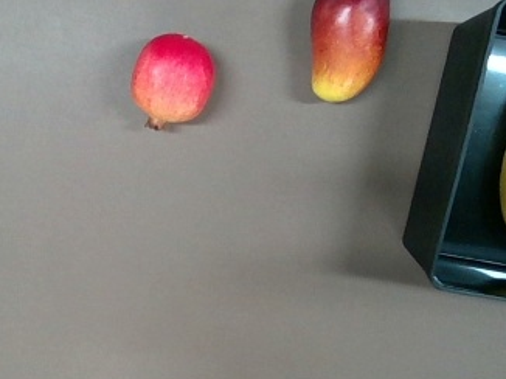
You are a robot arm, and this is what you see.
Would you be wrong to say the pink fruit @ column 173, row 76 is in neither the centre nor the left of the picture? Yes
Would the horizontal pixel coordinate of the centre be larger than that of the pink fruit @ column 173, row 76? Yes
